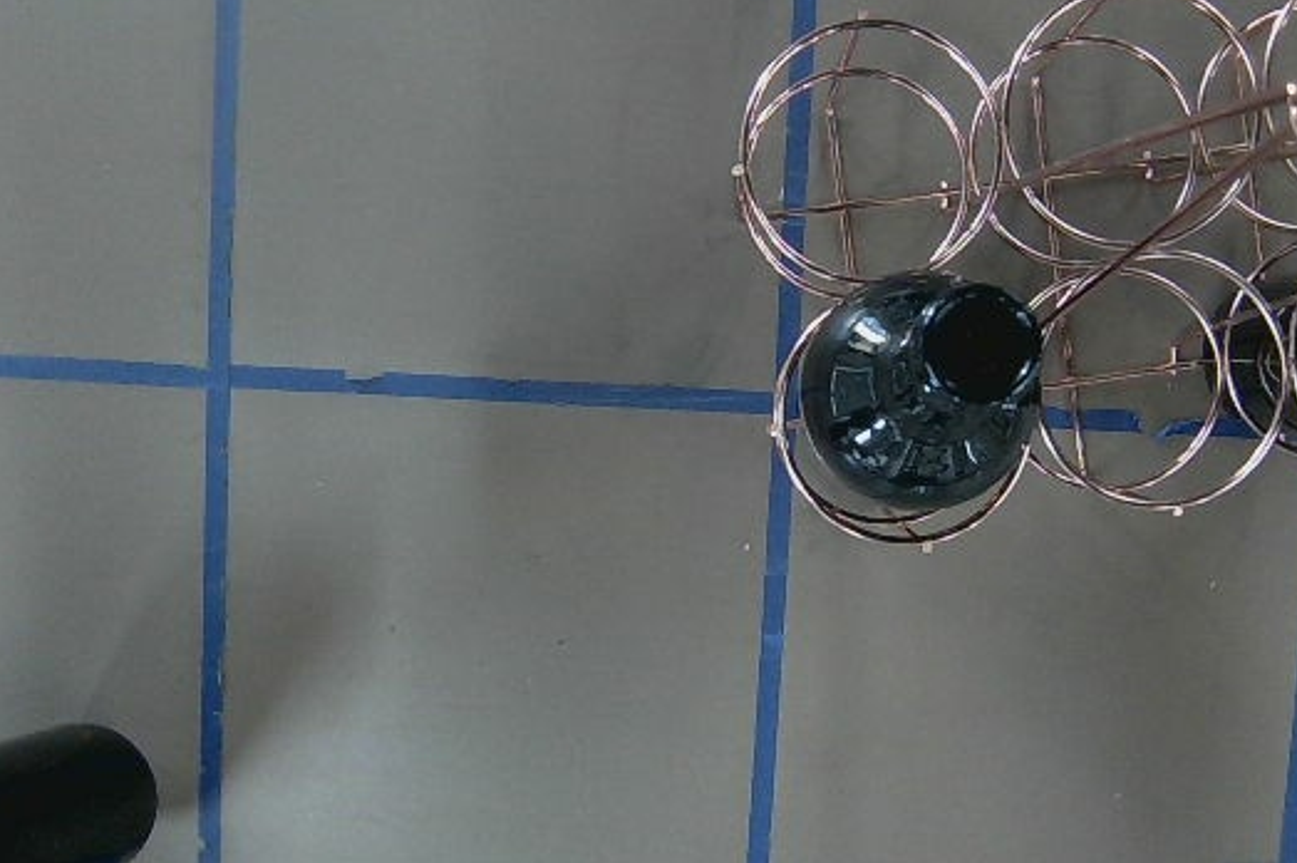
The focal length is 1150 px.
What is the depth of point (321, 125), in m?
0.484
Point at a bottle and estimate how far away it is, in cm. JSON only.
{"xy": [921, 375], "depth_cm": 24.3}
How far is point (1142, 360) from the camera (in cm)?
49.3
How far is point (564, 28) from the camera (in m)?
0.481
